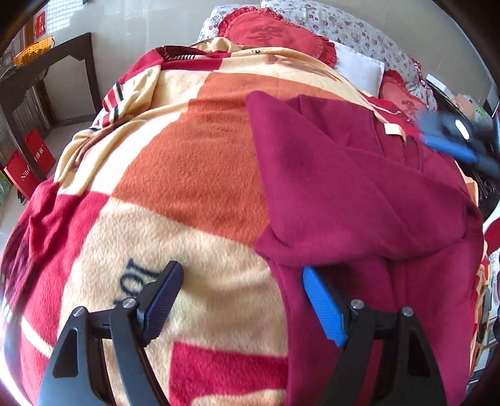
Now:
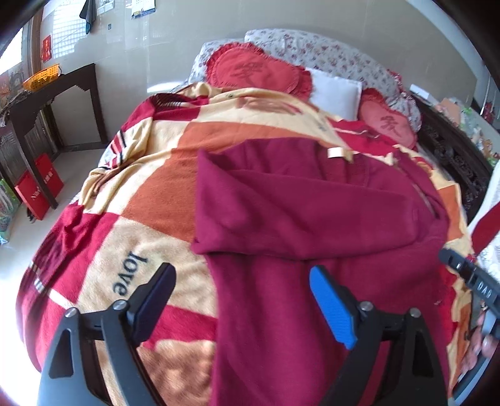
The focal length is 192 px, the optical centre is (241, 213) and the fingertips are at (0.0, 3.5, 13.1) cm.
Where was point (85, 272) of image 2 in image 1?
[60, 296]
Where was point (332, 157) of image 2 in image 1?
[390, 134]
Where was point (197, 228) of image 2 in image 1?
[239, 216]
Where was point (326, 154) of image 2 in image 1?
[383, 130]
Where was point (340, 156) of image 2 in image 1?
[399, 135]
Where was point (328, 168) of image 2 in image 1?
[387, 145]
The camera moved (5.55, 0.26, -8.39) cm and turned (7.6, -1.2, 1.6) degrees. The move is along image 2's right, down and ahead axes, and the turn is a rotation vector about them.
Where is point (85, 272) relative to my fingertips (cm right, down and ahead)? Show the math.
In image 1: (60, 296)
Lens distortion: too large to triangulate
Estimated depth ≈ 15.3 cm
Right of the camera ≈ -17.3 cm
Down from the camera ≈ 6.6 cm
Offset = (right, down, depth) − fingertips = (-17.3, 6.6, 15.3) − (0.0, 3.5, 13.1) = (-17.3, 3.1, 2.2) cm
If I closed now, would that point be between the fingertips? no
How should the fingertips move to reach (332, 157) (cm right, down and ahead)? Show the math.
In image 1: (390, 134)
Lens distortion: too large to triangulate
Estimated depth ≈ 28.2 cm
Right of the camera ≈ 15.2 cm
Down from the camera ≈ -9.3 cm
Offset = (right, down, depth) − fingertips = (15.2, -9.3, 28.2) − (0.0, 3.5, 13.1) = (15.2, -12.8, 15.1) cm
If I closed now, would that point be between the fingertips? no
